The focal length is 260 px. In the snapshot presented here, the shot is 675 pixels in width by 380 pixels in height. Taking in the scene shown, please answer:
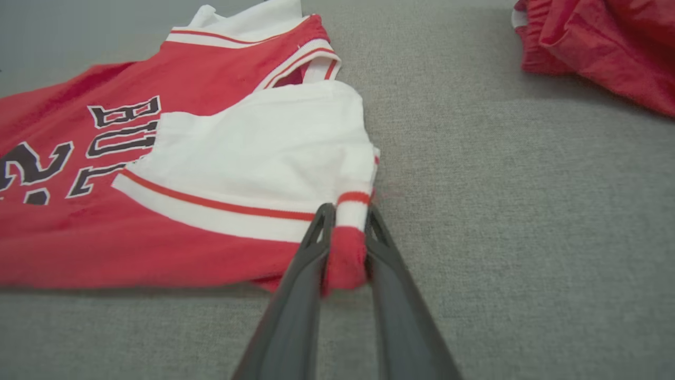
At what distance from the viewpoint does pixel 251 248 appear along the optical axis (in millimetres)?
120

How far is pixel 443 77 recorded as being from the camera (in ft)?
0.62

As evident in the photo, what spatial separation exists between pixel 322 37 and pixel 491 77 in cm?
13.0

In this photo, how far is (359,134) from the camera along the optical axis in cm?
14.2

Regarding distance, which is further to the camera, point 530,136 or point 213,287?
point 530,136

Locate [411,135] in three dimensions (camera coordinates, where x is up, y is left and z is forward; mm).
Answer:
(33, -45, 162)

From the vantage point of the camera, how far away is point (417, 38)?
0.23 metres

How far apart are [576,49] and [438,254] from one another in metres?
0.14

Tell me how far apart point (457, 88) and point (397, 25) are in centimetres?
11.2

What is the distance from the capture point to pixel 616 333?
9.9cm

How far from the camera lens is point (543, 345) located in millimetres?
101

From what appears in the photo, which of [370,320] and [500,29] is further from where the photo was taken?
[500,29]

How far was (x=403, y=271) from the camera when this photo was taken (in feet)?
0.23

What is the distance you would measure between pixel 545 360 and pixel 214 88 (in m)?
0.25

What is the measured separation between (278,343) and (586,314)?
0.13 m

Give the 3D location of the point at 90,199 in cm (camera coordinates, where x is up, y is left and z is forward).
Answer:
(-0.6, 15.7, 15.8)

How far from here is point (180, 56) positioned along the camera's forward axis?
228mm

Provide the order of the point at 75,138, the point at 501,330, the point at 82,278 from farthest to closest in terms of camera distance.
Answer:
the point at 75,138 → the point at 82,278 → the point at 501,330

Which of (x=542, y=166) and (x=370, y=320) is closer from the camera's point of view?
(x=370, y=320)

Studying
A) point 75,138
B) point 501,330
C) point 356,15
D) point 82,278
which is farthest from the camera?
point 356,15

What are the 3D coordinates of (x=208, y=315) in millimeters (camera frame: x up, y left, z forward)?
(-61, 63, 124)

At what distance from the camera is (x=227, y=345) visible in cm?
11.7

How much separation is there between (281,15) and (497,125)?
0.22 meters
